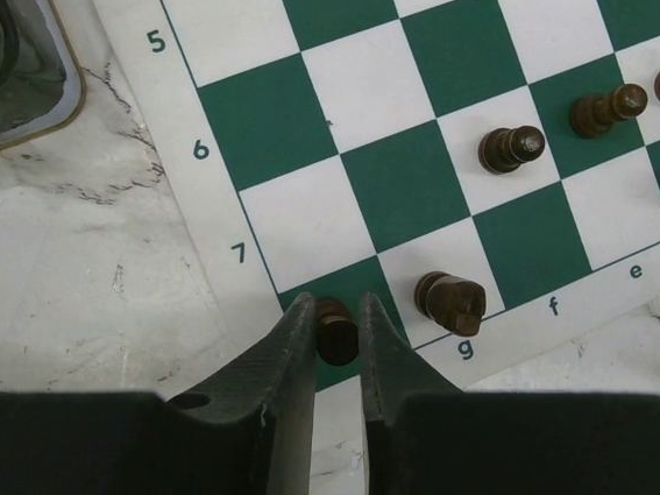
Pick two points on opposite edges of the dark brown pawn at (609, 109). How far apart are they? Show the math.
Physical size ≈ 2.8 cm
Endpoints: (570, 123), (647, 97)
Size in the image = √((647 − 570)² + (123 − 97)²) = 81 px
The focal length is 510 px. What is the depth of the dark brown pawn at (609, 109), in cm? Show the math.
Distance from the camera = focal length × physical size ÷ size in the image = 510 × 2.8 ÷ 81 = 17.6 cm
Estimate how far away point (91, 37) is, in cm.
16.4
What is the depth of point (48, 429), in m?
0.03
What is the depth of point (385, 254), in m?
0.18
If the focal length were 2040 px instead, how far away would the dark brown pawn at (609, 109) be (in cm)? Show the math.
Distance from the camera = focal length × physical size ÷ size in the image = 2040 × 2.8 ÷ 81 = 70.5 cm
